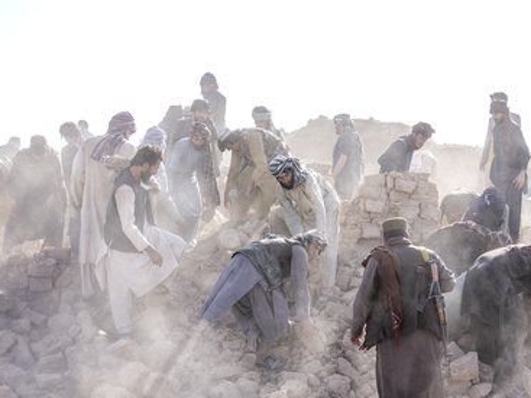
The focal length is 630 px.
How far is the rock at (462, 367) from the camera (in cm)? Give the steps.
Endpoints: (448, 367), (479, 367)
True size ≈ 23.7 cm
Size in the image = 479 - 448 = 31 px
Depth = focal length × true size / size in the image = 630 × 23.7 / 31 = 481.6 cm
